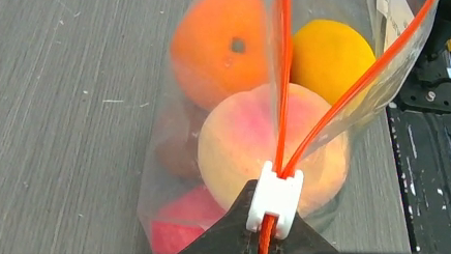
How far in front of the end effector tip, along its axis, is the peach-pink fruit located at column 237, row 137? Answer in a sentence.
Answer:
The gripper's remaining advance to be level with the peach-pink fruit located at column 237, row 137 is 2 inches.
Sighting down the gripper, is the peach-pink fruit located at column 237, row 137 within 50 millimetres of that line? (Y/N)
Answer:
Y
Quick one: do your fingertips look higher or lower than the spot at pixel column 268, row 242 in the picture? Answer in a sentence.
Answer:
The fingertips are higher in the picture.
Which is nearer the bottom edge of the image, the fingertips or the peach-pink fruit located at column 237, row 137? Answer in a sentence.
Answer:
The fingertips are closer to the bottom edge than the peach-pink fruit located at column 237, row 137.
